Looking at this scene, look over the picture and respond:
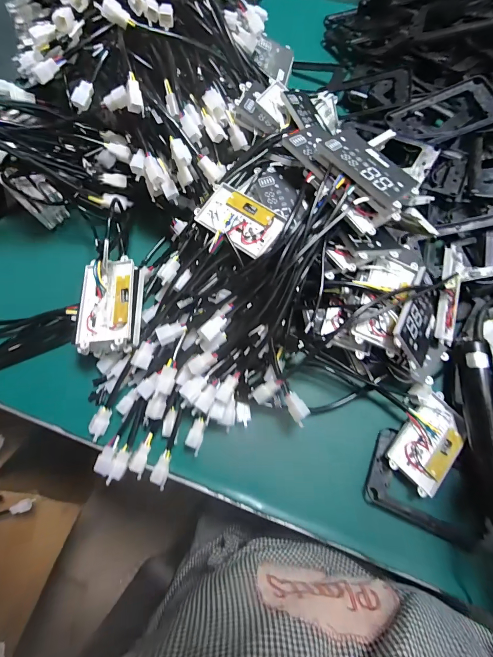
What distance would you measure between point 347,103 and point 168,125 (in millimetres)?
376

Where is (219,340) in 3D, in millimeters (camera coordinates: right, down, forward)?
(-31, 13, 377)

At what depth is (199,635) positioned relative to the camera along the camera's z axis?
0.232m

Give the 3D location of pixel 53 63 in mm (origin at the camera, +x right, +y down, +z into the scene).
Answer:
(-243, -334, 413)

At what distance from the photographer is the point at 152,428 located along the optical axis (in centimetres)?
39.1

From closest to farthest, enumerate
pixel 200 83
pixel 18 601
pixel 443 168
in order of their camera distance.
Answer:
pixel 200 83 < pixel 443 168 < pixel 18 601

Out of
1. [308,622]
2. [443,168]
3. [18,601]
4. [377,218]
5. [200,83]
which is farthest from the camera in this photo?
[18,601]

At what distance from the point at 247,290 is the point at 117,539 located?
45.85 inches

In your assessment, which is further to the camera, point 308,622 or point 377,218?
point 377,218

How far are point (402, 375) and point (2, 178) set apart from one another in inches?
23.01

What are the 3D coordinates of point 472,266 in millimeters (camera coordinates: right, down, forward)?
(315, -86, 458)

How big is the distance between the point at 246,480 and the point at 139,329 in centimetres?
22.4

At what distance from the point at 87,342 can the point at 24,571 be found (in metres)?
0.604

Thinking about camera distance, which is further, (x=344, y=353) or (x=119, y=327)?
(x=344, y=353)

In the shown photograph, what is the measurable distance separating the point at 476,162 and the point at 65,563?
1.417 meters

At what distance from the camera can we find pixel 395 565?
377mm

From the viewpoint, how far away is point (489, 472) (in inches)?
14.29

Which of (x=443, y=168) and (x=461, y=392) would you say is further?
(x=443, y=168)

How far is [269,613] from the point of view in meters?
0.250

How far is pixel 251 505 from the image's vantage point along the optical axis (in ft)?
1.235

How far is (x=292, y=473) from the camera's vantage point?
0.400 meters

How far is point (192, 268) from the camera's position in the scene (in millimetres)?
414

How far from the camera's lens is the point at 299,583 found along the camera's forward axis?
295 mm
